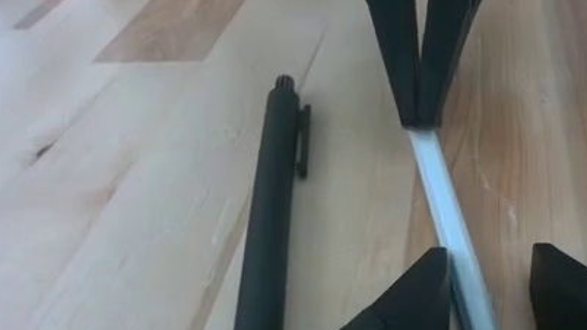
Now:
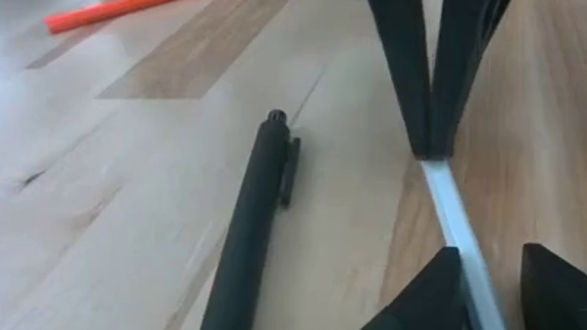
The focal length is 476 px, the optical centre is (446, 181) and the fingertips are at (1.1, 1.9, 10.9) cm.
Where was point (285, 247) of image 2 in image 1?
[307, 221]
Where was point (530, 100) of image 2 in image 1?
[539, 56]
